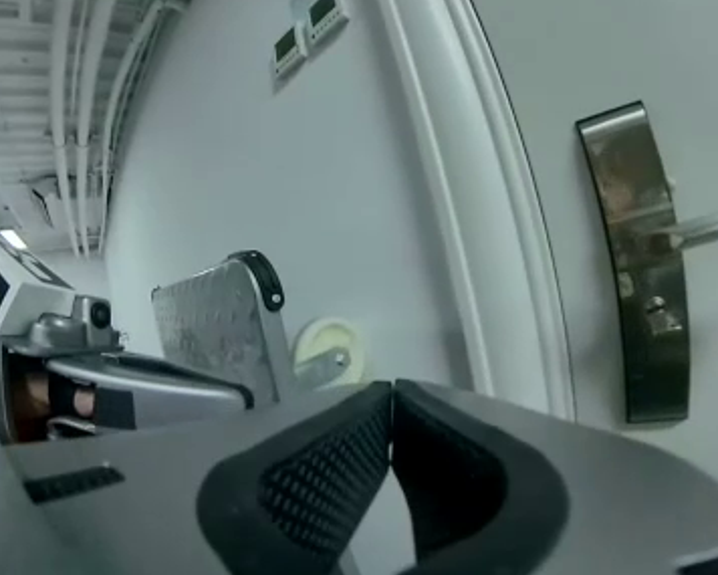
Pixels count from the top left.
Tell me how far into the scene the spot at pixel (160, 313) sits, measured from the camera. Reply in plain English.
The image puts the spot at pixel (160, 313) at a depth of 0.719 metres.

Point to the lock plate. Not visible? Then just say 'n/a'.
(638, 265)

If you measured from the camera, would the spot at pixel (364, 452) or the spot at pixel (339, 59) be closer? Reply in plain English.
When the spot at pixel (364, 452) and the spot at pixel (339, 59) are compared by distance to the camera, the closer is the spot at pixel (364, 452).

